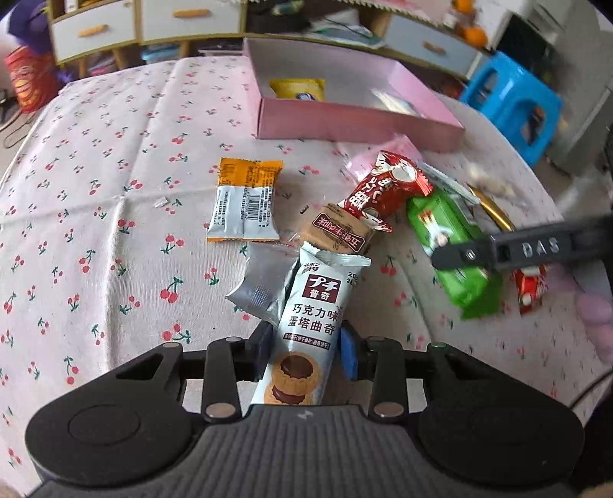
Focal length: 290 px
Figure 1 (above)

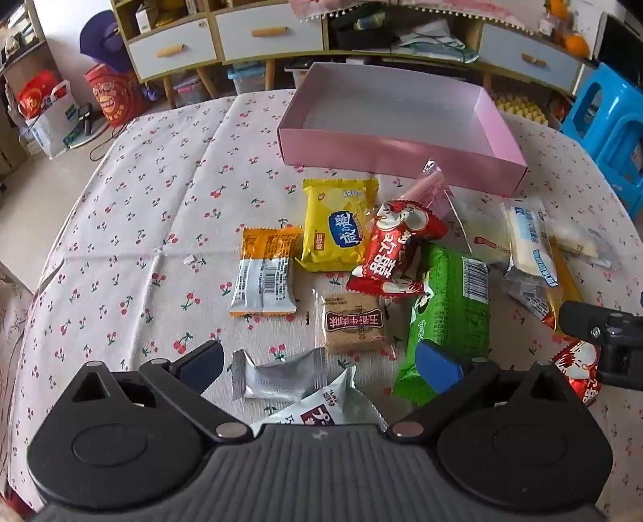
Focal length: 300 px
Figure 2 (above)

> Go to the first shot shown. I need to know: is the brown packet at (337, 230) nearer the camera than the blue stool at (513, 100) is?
Yes.
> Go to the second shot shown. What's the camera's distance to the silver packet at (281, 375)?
176 mm.
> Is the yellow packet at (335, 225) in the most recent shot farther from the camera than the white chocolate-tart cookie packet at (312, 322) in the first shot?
Yes.
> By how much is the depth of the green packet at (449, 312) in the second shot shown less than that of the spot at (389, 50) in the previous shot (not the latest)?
725 mm.
